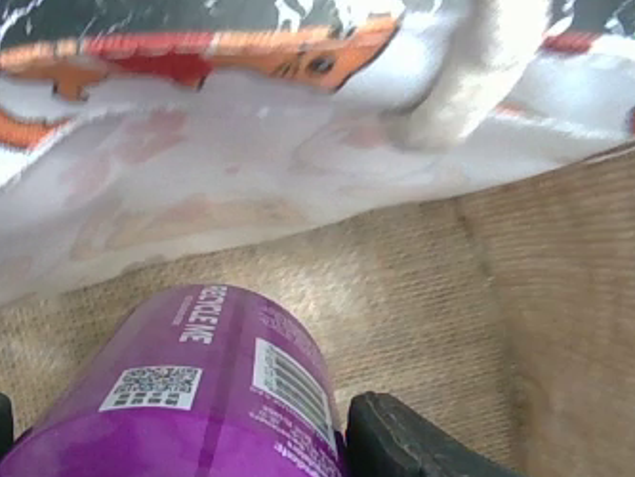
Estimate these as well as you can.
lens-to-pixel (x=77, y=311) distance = 0.24 meters.
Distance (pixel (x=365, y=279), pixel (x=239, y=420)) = 0.15 meters.
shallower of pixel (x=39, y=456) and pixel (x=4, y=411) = Pixel (x=39, y=456).
